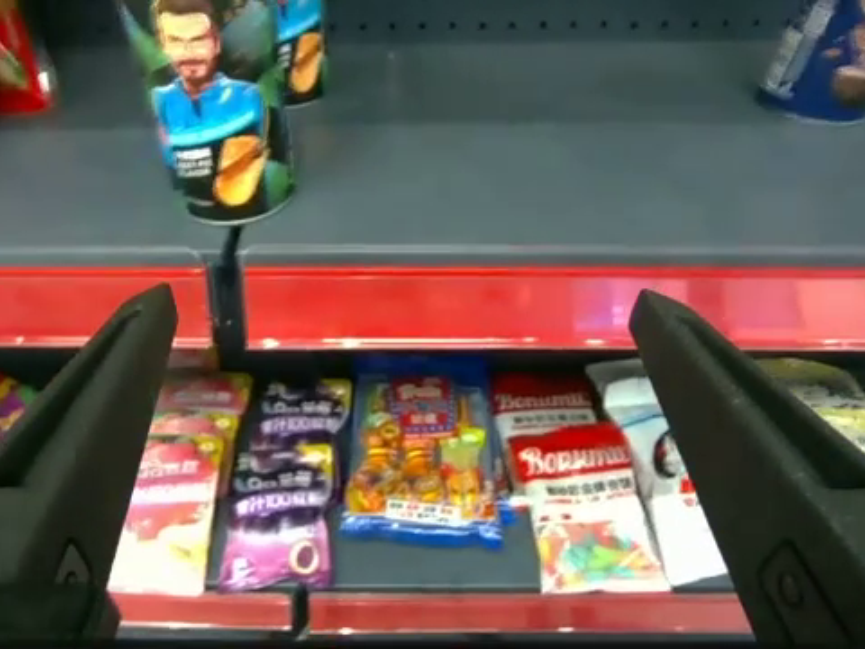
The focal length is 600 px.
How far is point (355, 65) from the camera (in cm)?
46.1
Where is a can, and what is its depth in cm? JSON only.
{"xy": [202, 42], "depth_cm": 24.4}
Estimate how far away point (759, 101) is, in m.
0.40
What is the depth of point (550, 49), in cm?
47.6
